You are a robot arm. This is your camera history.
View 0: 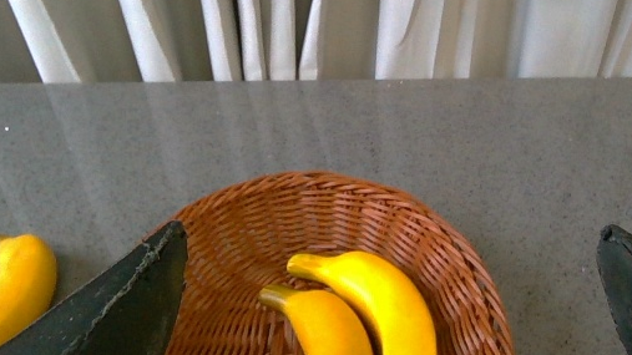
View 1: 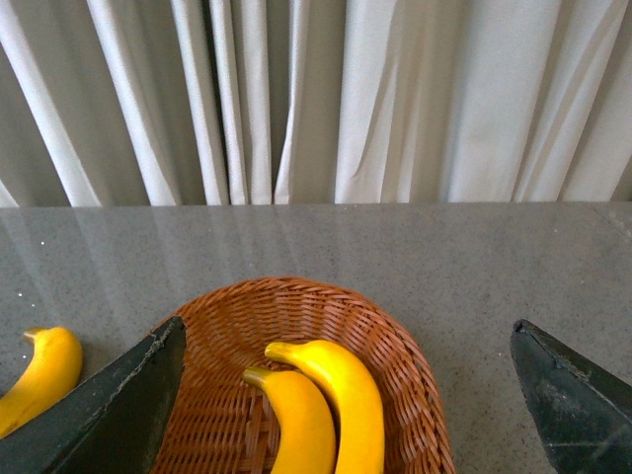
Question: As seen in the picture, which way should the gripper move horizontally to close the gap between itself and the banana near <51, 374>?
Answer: Left

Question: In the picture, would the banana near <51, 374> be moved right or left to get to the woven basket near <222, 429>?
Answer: Right

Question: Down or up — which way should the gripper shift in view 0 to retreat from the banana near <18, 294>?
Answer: Up

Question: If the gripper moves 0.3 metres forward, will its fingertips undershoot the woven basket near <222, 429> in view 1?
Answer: No

